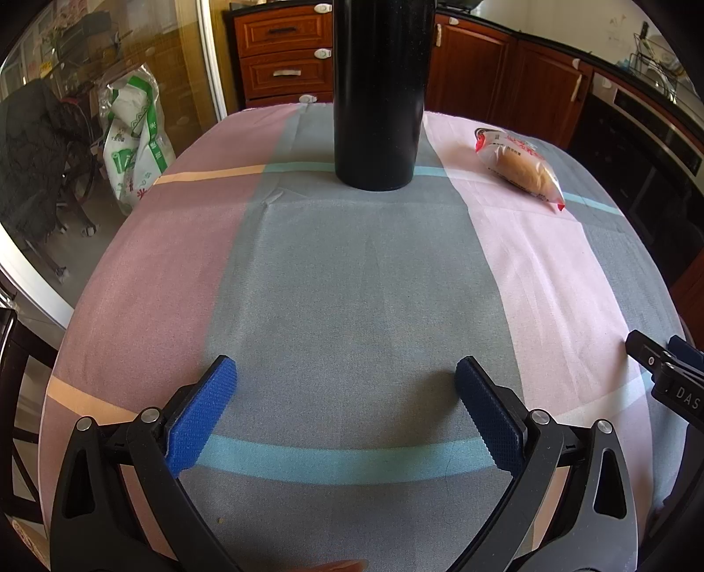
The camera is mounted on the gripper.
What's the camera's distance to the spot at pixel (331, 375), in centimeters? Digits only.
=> 11.1
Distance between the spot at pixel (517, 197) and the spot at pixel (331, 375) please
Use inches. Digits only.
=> 8.3
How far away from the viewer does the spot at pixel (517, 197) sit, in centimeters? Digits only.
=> 19.3
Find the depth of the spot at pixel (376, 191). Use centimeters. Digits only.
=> 18.6
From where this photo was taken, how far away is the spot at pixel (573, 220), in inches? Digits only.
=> 7.2
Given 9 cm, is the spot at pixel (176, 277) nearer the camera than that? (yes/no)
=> no
